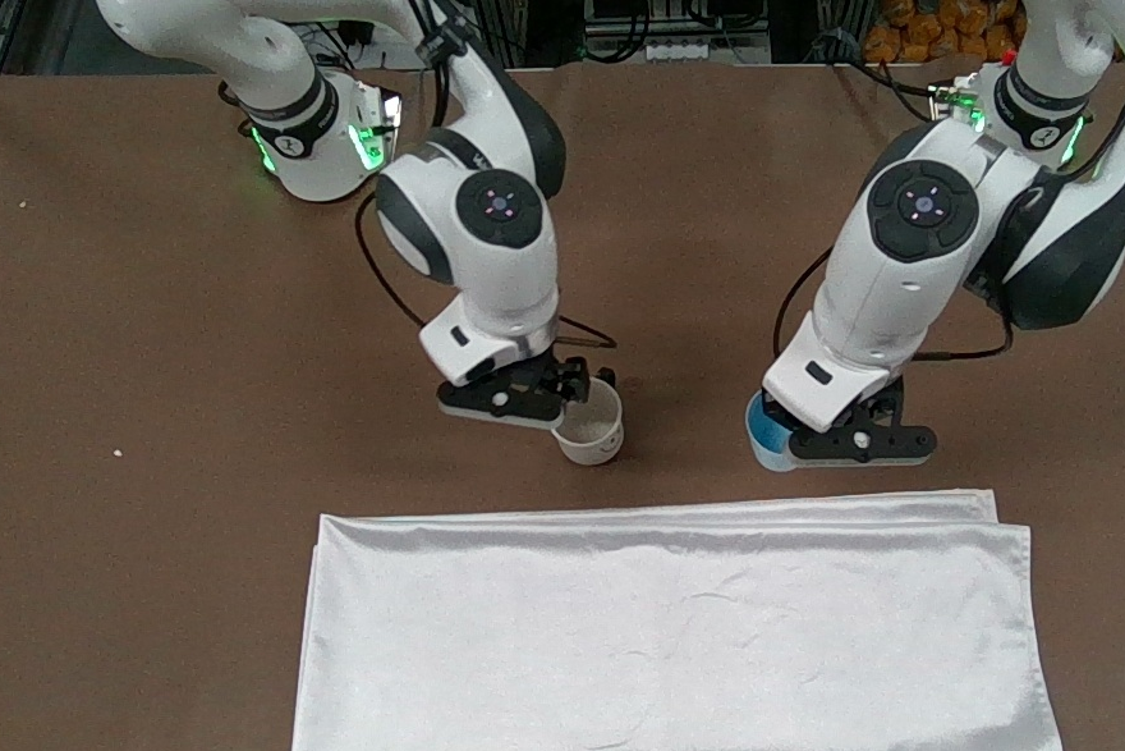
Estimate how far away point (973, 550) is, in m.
1.056
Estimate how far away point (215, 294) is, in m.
1.219
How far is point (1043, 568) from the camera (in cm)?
105.9
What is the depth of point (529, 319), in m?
0.747
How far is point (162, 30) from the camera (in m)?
0.934
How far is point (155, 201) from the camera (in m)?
1.287
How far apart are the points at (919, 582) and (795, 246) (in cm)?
51.4
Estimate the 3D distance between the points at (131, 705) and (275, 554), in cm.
23.9
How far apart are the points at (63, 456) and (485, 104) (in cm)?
83.8
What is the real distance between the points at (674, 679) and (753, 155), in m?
0.781
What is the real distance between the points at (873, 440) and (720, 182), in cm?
72.2
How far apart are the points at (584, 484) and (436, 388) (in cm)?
25.6
